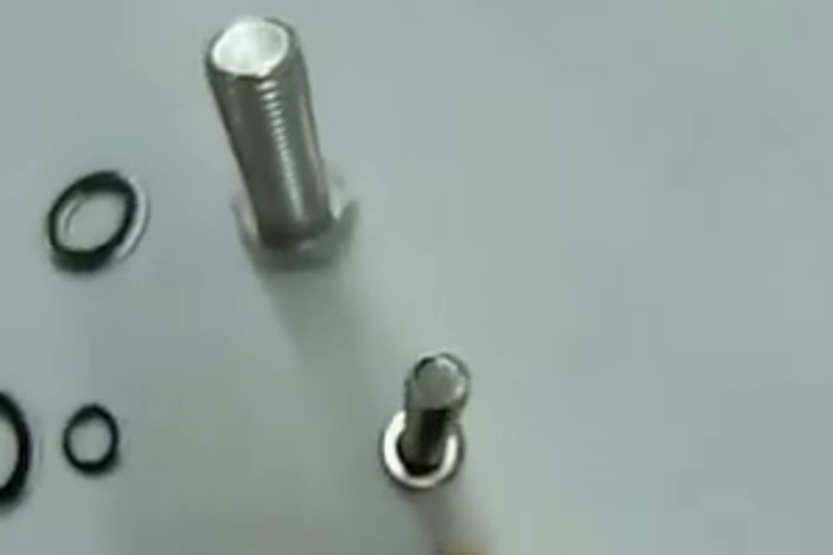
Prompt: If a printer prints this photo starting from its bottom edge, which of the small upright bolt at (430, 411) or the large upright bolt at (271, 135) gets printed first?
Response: The small upright bolt

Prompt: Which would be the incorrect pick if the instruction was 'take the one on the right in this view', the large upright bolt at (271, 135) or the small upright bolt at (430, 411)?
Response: The large upright bolt

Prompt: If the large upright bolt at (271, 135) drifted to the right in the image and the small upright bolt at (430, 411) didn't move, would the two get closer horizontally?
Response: Yes

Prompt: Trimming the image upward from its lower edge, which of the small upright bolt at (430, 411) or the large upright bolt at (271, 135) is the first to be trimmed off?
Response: The small upright bolt

